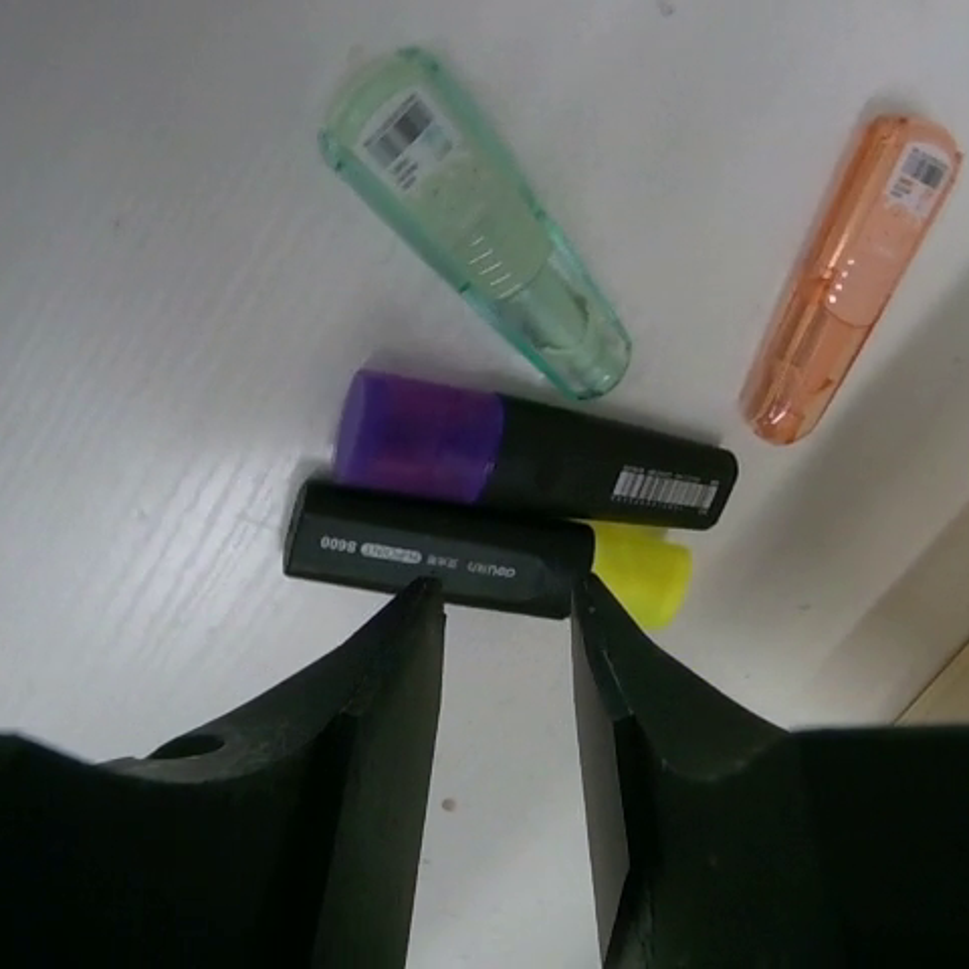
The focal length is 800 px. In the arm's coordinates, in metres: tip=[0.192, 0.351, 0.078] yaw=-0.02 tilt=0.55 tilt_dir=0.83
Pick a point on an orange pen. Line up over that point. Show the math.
Orange pen: pixel (901, 172)
Spot straight below the gripper: (442, 497)
Error right in the picture ≈ 0.116 m
Error up in the picture ≈ 0.066 m
Picture right, in the arm's axes = (cos(yaw), sin(yaw)) = (cos(-0.02), sin(-0.02)) = (1.000, -0.020)
Picture up, in the arm's axes = (-sin(yaw), cos(yaw)) = (0.020, 1.000)
Move = error right · picture right + error up · picture up = 0.116 · (1.000, -0.020) + 0.066 · (0.020, 1.000) = (0.117, 0.064) m
Goal = tip + move = (0.192, 0.351) + (0.117, 0.064) = (0.309, 0.415) m
Distance to move = √(0.117² + 0.064²) = 0.133 m
Lined up already (within 0.02 m)? 0.133 ≥ 0.02, so no
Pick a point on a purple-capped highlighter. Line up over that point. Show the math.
Purple-capped highlighter: pixel (420, 439)
Spot straight below the gripper: (442, 497)
Error right in the picture ≈ -0.004 m
Error up in the picture ≈ 0.016 m
Picture right, in the arm's axes = (cos(yaw), sin(yaw)) = (cos(-0.02), sin(-0.02)) = (1.000, -0.020)
Picture up, in the arm's axes = (-sin(yaw), cos(yaw)) = (0.020, 1.000)
Move = error right · picture right + error up · picture up = -0.004 · (1.000, -0.020) + 0.016 · (0.020, 1.000) = (-0.004, 0.016) m
Goal = tip + move = (0.192, 0.351) + (-0.004, 0.016) = (0.188, 0.367) m
Distance to move = √((-0.004)² + 0.016²) = 0.016 m
Lined up already (within 0.02 m)? 0.016 < 0.02, so yes
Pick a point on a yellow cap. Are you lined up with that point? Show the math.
Yellow cap: pixel (644, 570)
Spot straight below the gripper: (442, 497)
Error right in the picture ≈ 0.053 m
Error up in the picture ≈ -0.032 m
Picture right, in the arm's axes = (cos(yaw), sin(yaw)) = (cos(-0.02), sin(-0.02)) = (1.000, -0.020)
Picture up, in the arm's axes = (-sin(yaw), cos(yaw)) = (0.020, 1.000)
Move = error right · picture right + error up · picture up = 0.053 · (1.000, -0.020) + (-0.032) · (0.020, 1.000) = (0.052, -0.033) m
Goal = tip + move = (0.192, 0.351) + (0.052, -0.033) = (0.244, 0.318) m
Distance to move = √(0.052² + (-0.033)²) = 0.062 m
Lined up (within 0.02 m)? 0.062 ≥ 0.02, so no
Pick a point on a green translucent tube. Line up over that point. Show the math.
Green translucent tube: pixel (406, 140)
Spot straight below the gripper: (442, 497)
Error right in the picture ≈ -0.003 m
Error up in the picture ≈ 0.076 m
Picture right, in the arm's axes = (cos(yaw), sin(yaw)) = (cos(-0.02), sin(-0.02)) = (1.000, -0.020)
Picture up, in the arm's axes = (-sin(yaw), cos(yaw)) = (0.020, 1.000)
Move = error right · picture right + error up · picture up = -0.003 · (1.000, -0.020) + 0.076 · (0.020, 1.000) = (-0.001, 0.076) m
Goal = tip + move = (0.192, 0.351) + (-0.001, 0.076) = (0.191, 0.427) m
Distance to move = √((-0.001)² + 0.076²) = 0.076 m
Lined up already (within 0.02 m)? 0.076 ≥ 0.02, so no
